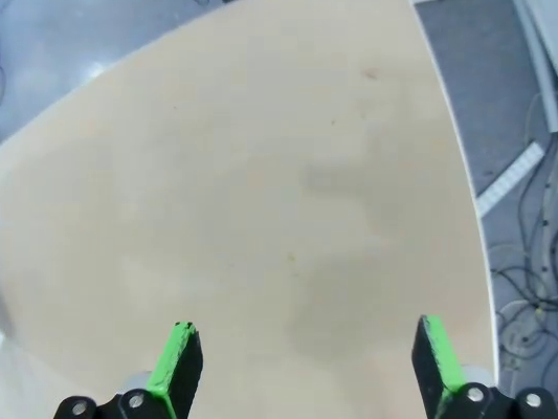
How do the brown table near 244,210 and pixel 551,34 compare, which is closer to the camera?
brown table near 244,210
